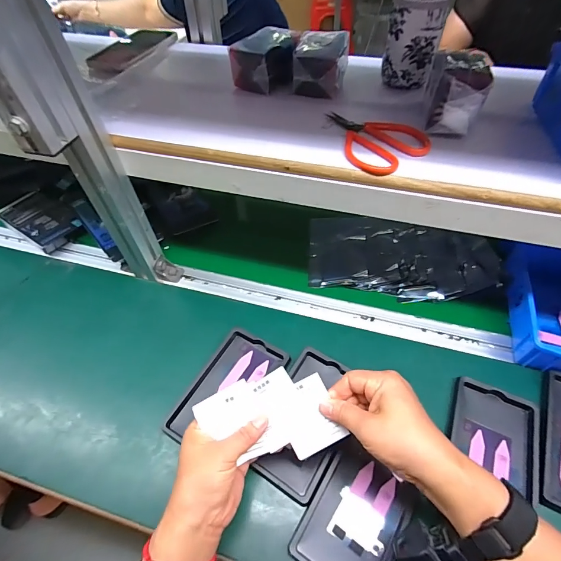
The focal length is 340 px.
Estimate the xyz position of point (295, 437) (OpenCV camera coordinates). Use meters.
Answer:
(0.015, 0.155, 0.340)

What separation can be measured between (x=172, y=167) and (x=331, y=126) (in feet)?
0.671

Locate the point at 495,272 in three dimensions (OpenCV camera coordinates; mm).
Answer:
(342, -13, 550)

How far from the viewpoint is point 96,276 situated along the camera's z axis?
1.855 ft

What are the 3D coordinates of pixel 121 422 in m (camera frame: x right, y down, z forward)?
(-0.197, 0.175, 0.426)

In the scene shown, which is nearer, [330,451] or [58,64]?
[58,64]

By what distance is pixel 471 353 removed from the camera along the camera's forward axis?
48.2cm

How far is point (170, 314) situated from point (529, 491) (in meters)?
0.493

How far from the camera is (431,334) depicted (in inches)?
19.71

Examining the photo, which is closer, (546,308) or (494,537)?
(494,537)

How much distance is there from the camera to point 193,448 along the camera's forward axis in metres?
0.314

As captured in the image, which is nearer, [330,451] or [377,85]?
[330,451]

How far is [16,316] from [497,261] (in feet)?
2.506

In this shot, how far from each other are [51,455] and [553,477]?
1.851 feet

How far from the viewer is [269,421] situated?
13.39 inches

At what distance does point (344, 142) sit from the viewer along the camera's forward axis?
38.0cm

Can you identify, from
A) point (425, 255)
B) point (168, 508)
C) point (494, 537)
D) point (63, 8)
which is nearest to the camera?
point (494, 537)

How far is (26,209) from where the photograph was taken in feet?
2.124

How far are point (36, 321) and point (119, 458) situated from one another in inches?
10.39

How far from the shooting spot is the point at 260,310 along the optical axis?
0.528 m

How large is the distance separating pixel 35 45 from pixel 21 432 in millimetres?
418

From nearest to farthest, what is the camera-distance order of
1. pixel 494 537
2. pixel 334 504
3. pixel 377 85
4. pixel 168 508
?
pixel 494 537 < pixel 168 508 < pixel 334 504 < pixel 377 85

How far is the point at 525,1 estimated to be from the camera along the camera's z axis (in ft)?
2.458
